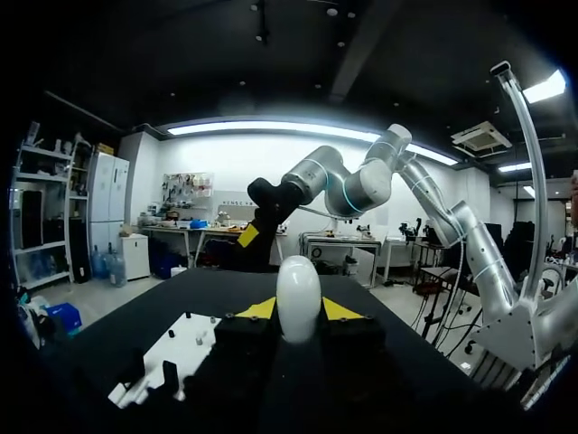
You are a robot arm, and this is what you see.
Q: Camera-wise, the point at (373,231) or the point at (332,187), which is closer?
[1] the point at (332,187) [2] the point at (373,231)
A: 1
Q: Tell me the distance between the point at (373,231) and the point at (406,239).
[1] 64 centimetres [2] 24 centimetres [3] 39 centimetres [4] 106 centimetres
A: 1
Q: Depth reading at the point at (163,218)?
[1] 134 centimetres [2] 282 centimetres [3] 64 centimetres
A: 2
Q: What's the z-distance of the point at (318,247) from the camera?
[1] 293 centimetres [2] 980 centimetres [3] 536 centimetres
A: 1
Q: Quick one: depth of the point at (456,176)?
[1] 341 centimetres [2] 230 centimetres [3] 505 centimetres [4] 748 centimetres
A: 1
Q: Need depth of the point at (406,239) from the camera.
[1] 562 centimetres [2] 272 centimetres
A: 2
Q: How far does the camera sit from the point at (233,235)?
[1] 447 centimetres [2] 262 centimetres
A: 2
